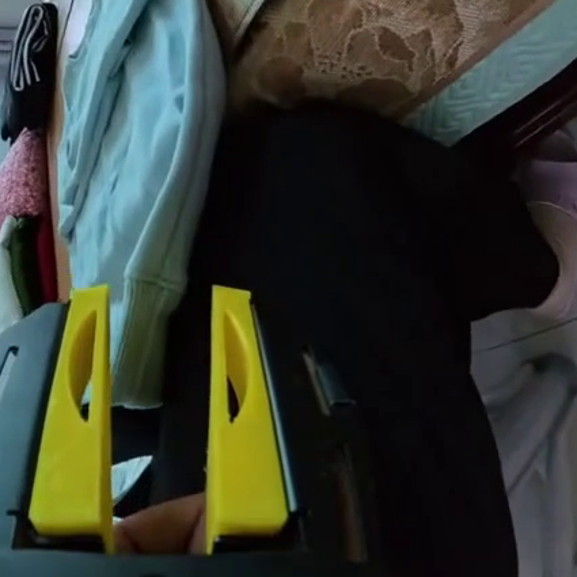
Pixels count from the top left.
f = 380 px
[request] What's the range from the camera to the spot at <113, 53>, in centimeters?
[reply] 33.8 cm
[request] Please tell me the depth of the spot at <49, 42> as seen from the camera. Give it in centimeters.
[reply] 78.6 cm
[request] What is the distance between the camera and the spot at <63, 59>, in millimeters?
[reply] 727 mm
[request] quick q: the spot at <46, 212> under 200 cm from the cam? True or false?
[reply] true
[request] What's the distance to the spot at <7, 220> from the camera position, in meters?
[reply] 0.818 m
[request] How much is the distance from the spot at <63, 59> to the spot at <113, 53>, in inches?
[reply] 24.1 in
